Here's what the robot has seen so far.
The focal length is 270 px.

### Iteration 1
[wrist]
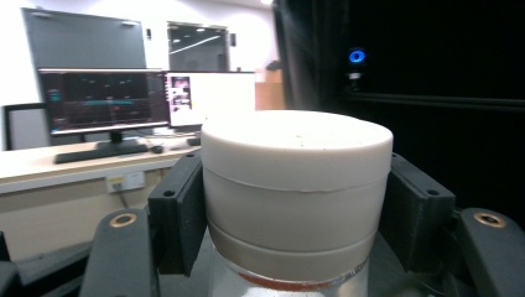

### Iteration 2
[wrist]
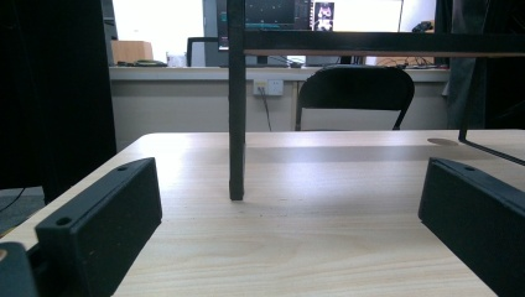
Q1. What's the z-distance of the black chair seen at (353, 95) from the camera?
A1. 103.0 cm

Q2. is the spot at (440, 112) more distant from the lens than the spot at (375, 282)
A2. yes

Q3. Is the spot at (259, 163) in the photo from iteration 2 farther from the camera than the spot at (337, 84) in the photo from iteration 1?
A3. no

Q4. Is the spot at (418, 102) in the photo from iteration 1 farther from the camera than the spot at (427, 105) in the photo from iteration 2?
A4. no

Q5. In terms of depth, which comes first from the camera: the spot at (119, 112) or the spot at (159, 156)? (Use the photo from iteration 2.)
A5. the spot at (159, 156)

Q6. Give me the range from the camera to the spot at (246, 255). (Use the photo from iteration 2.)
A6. 20.7 cm

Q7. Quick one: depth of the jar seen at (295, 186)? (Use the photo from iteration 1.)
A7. 6.2 cm

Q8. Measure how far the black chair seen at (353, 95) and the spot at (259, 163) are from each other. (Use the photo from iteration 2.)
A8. 76.9 cm

